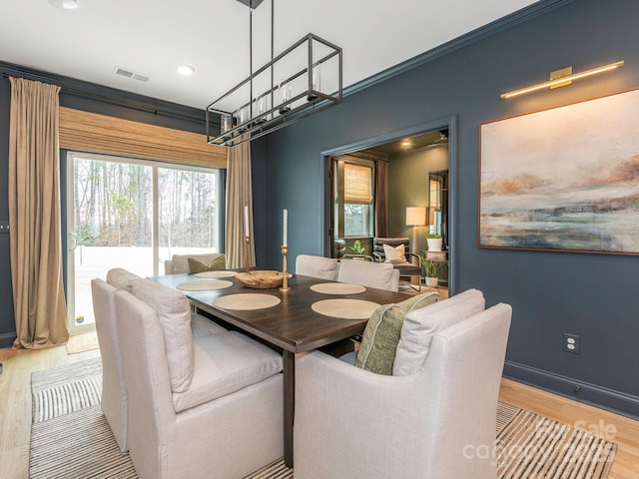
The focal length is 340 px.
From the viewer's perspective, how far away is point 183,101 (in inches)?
159

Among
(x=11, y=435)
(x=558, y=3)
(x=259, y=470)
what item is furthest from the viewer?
(x=558, y=3)

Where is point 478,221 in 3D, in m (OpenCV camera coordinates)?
(1.24, -0.14, 2.61)

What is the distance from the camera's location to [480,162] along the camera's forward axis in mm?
2576

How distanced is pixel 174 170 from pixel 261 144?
1.32 metres

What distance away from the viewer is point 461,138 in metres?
2.72

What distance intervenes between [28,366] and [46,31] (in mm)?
2688

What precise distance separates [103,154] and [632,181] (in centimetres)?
460

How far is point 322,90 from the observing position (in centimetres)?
372

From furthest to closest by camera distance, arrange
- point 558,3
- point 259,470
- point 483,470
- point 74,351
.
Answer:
point 74,351 > point 558,3 > point 259,470 > point 483,470

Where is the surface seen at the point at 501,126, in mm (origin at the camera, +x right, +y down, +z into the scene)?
(1336, -831, 2459)

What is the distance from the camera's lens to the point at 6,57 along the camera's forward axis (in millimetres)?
3000

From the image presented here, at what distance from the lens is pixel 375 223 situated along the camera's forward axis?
21.4 feet

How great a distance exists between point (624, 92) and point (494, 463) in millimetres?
2162

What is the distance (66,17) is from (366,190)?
16.1 ft

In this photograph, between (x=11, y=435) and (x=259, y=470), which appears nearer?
(x=259, y=470)

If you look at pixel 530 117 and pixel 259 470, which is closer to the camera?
pixel 259 470

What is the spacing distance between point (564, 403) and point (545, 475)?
0.83 metres

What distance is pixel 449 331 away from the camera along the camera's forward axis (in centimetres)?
101

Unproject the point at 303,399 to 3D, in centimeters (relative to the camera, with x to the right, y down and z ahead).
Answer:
(-7, 66, 139)

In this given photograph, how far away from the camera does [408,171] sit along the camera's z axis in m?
6.57

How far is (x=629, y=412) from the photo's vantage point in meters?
2.00

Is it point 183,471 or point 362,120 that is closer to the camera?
point 183,471
